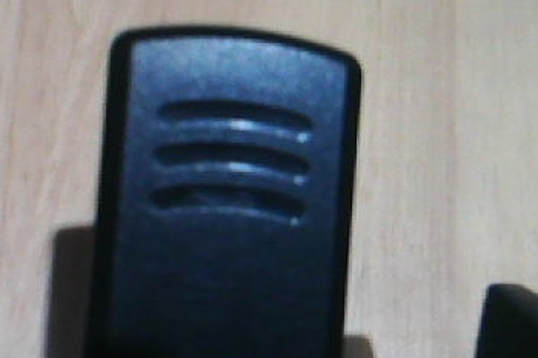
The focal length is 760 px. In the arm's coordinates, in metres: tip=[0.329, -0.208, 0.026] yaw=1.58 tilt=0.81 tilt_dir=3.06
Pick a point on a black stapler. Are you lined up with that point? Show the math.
Black stapler: pixel (225, 277)
Where the gripper would land, going straight down: (212, 343)
Error right in the image ≈ -0.003 m
Error up in the image ≈ 0.000 m
Image right, in the arm's axes = (cos(yaw), sin(yaw)) = (cos(1.58), sin(1.58)) = (-0.009, 1.000)
Image up, in the arm's axes = (-sin(yaw), cos(yaw)) = (-1.000, -0.009)
Move = error right × image right + error up × image up = -0.003 × (-0.009, 1.000) + 0.000 × (-1.000, -0.009) = (0.000, -0.003) m
Target = tip + move = (0.329, -0.208) + (0.000, -0.003) = (0.329, -0.211) m
Length of the move = √(0.000² + (-0.003)²) = 0.003 m
Lined up (within 0.02 m)? 0.003 < 0.02, so yes
